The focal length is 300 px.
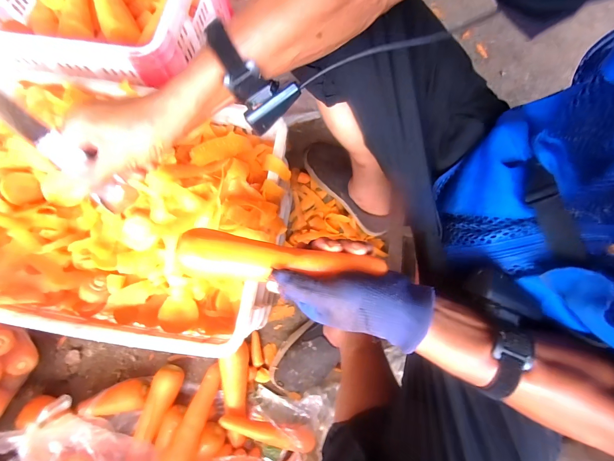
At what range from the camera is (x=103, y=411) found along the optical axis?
565 millimetres

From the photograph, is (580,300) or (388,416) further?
(388,416)

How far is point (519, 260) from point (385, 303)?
162 millimetres

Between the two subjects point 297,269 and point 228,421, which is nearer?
point 297,269

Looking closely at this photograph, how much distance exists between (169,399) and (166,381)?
3.2 cm

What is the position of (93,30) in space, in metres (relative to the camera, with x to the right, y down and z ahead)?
(-0.408, -0.383, 0.569)

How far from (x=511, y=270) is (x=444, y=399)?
0.504 feet

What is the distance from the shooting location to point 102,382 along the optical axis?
62.1 cm

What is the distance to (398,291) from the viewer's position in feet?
0.900

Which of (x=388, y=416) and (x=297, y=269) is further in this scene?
(x=388, y=416)

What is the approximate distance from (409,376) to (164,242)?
353 mm

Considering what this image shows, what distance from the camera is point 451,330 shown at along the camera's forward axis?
0.269 meters

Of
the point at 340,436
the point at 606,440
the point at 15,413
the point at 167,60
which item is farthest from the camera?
the point at 15,413

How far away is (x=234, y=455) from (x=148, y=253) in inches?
15.87

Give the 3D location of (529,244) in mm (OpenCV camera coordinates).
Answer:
(230, 14, 306)

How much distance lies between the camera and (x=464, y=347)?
0.266m

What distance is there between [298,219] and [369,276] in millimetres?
430

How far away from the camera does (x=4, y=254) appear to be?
38.7 cm

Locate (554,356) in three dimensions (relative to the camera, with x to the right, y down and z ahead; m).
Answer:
(0.225, 0.115, 0.271)

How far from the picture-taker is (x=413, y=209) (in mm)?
360

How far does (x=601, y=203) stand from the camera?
0.692 ft

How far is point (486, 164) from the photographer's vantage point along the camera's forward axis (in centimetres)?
34.1

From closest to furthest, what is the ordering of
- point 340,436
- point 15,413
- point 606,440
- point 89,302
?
1. point 606,440
2. point 340,436
3. point 89,302
4. point 15,413
